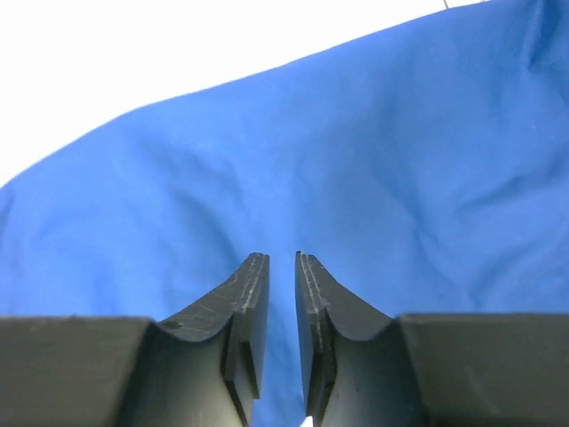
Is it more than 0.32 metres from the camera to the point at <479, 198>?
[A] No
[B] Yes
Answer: A
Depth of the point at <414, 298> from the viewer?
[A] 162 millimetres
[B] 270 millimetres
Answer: B
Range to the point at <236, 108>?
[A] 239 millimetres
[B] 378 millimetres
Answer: A
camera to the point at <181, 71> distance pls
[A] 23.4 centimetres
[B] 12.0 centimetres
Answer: A
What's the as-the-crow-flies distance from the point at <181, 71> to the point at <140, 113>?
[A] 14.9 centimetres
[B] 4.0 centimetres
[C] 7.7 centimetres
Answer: B
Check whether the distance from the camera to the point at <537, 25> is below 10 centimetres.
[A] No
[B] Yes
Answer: A
